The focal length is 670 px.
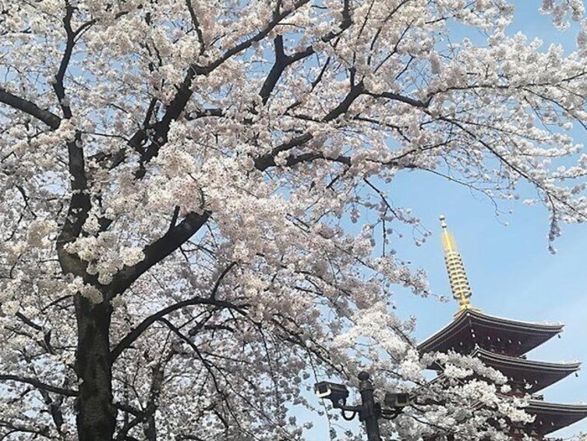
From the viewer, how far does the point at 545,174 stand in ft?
23.1

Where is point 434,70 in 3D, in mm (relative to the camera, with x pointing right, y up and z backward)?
(1481, 1572, -7022)

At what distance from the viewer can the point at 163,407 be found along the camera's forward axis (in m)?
10.1

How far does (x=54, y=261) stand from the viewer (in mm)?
7823

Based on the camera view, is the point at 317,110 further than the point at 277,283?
Yes

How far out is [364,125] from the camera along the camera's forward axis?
8569mm

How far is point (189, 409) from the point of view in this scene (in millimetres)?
10864

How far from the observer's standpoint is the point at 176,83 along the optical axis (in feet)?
20.7

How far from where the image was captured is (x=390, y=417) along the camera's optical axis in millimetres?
6381

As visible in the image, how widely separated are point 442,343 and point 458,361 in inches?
555

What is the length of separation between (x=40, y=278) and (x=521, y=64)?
5021 millimetres

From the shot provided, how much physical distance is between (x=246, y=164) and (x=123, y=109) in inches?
96.3

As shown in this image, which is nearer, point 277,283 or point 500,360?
point 277,283

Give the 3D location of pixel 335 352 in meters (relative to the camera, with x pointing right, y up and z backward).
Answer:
(0.41, -1.29, -6.55)

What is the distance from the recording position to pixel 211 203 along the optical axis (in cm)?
523

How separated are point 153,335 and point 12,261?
5.04 meters

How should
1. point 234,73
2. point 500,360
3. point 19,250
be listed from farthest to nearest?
1. point 500,360
2. point 234,73
3. point 19,250

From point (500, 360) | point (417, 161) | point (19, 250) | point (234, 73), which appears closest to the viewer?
point (19, 250)

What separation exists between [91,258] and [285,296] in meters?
2.14

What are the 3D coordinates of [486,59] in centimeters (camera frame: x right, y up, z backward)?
(188, 157, -656)

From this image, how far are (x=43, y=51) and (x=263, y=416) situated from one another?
5179 mm

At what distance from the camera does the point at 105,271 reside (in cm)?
549
